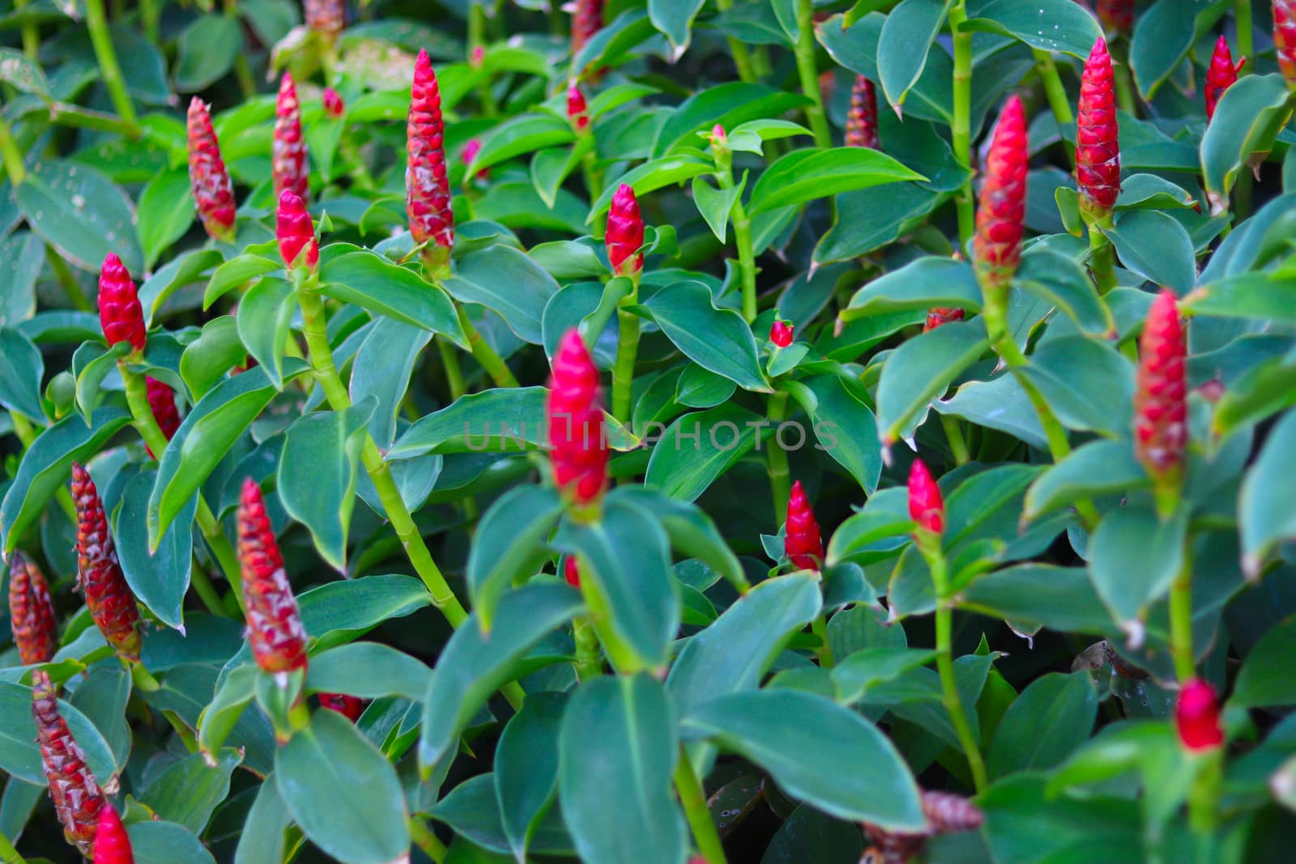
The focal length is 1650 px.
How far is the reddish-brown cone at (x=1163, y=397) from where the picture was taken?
0.749 meters.
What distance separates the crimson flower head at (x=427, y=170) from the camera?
1.038 meters.
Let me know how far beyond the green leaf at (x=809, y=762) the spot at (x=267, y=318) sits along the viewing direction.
0.147 meters.
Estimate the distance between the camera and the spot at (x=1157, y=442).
0.759 meters.
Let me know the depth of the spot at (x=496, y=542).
0.752 meters.
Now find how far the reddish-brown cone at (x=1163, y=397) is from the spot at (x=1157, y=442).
0.022 meters.
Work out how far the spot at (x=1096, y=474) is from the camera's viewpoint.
0.766 meters.
